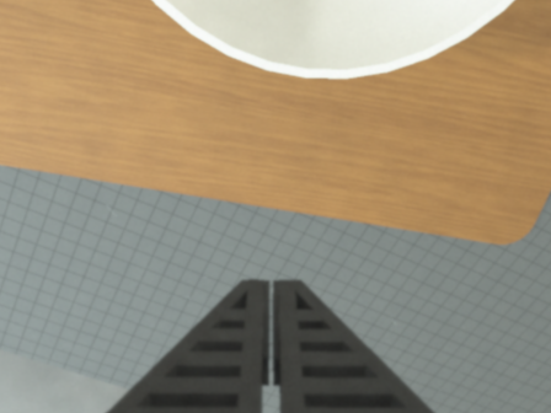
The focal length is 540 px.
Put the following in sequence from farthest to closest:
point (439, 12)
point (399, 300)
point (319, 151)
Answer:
1. point (399, 300)
2. point (319, 151)
3. point (439, 12)

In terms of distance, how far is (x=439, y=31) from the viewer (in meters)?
0.201

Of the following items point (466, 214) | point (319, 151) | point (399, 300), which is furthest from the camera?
point (399, 300)

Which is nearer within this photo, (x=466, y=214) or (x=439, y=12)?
(x=439, y=12)

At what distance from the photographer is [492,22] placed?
0.244 meters

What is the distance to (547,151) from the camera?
276 millimetres

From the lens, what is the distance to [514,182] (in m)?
0.284

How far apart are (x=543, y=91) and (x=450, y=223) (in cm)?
8.0

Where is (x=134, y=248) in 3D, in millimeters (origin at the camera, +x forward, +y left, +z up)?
(297, 77, -23)

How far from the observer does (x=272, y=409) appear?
1.187 feet

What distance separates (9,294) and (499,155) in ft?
0.915

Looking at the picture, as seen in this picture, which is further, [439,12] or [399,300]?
[399,300]

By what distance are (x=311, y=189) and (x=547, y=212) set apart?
0.131m

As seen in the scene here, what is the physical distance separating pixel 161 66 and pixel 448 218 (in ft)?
0.552

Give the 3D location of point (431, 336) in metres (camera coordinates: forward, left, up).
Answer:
(0.336, -0.096, -0.080)

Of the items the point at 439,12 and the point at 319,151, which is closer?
the point at 439,12

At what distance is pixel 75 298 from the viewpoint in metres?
0.311

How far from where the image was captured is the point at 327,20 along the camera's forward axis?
0.716ft

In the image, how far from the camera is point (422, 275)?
31.3 cm

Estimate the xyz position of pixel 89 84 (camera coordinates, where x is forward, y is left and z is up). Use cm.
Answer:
(25.0, 8.7, 5.7)

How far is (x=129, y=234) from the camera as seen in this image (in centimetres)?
29.2

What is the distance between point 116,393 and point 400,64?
0.497 m

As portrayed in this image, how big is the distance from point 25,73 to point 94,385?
41.3 centimetres
